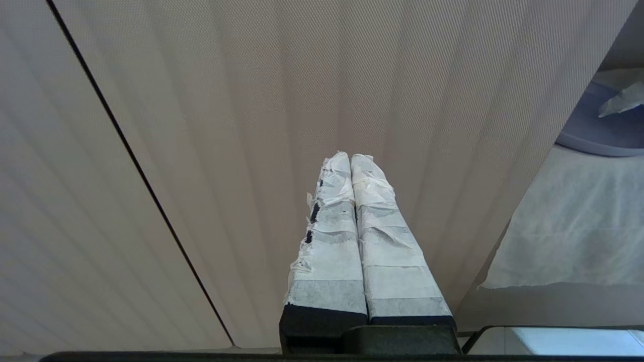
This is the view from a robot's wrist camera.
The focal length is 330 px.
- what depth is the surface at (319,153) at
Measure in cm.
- 31.2 centimetres.
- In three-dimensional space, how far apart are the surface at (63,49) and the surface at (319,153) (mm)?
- 214 millimetres.
